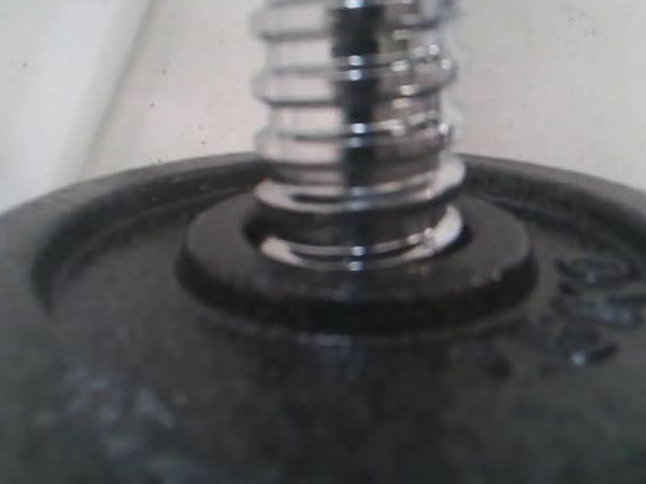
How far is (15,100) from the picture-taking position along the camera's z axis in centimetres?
15.6

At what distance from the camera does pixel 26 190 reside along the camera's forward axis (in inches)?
6.25

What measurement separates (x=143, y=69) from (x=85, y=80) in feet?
0.048

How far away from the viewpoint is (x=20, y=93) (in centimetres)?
15.6

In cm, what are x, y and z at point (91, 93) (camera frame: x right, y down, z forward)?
(-5.9, -3.8, 15.7)

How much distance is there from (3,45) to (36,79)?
0.038 feet

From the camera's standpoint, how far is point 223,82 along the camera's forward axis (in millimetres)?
159

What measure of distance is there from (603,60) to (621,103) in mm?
12

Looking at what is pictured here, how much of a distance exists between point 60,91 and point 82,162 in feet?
0.061

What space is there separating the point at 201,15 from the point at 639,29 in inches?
4.38

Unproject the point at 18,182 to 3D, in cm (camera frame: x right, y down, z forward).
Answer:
(-7.7, -1.5, 15.9)

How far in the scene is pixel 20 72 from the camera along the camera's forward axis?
155mm

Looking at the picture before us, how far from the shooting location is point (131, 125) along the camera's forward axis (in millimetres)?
160

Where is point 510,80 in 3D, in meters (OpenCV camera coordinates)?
(0.047, -0.041, 0.151)

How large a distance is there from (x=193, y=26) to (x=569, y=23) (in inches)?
3.75

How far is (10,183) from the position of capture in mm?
159

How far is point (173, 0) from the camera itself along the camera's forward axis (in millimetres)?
154

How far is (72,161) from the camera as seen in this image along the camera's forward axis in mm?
158
